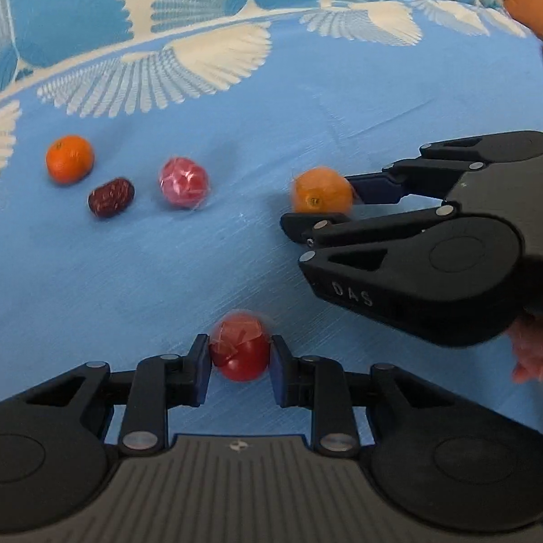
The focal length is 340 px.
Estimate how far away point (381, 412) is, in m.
0.077
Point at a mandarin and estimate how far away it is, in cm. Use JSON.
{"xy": [69, 159], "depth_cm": 21.6}
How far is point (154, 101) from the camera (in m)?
0.276
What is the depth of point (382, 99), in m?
0.276
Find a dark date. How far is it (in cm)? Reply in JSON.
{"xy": [111, 197], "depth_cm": 20.4}
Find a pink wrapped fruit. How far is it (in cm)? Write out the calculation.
Location: (184, 182)
Edges: (184, 157), (184, 208)
Span in pixels = 208 − 157 = 51 px
True span ≈ 3.2 cm
Depth = focal length × true span / span in pixels = 340 × 3.2 / 51 = 21.3 cm
